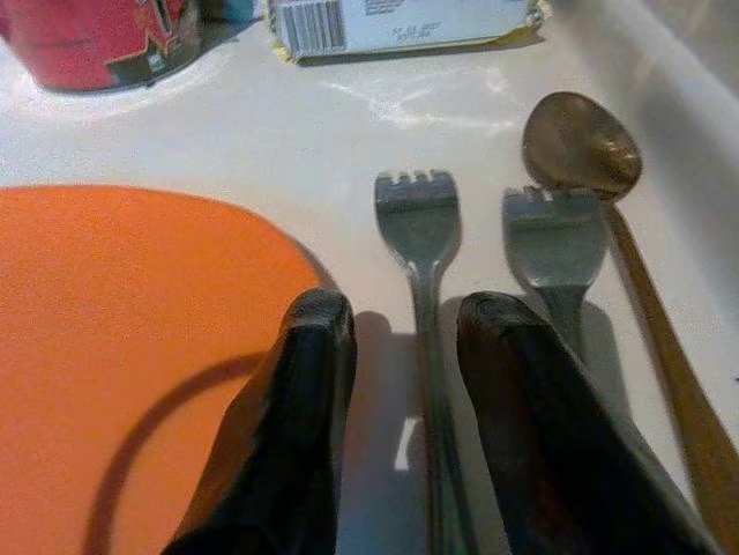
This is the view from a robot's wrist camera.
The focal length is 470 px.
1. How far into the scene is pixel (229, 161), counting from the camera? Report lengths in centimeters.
About 19.5 cm
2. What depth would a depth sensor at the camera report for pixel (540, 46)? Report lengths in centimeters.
About 23.4 cm
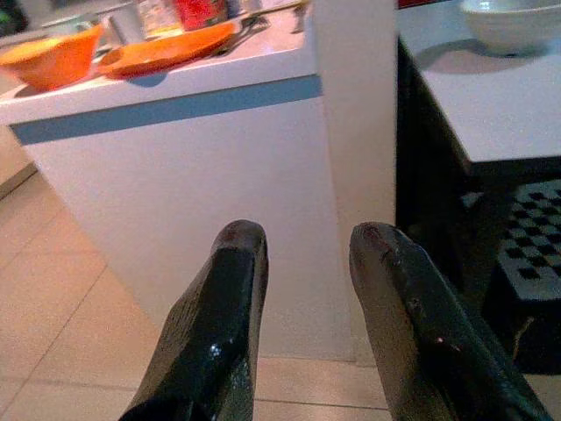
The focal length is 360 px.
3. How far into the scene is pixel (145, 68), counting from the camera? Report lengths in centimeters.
About 50.0 cm
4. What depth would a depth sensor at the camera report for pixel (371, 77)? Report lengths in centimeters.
About 44.5 cm
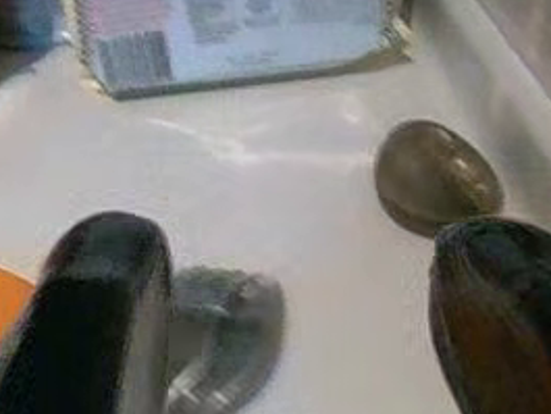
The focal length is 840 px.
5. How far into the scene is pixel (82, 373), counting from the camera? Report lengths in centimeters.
About 6.7 cm
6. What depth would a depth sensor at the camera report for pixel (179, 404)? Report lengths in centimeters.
About 20.7 cm
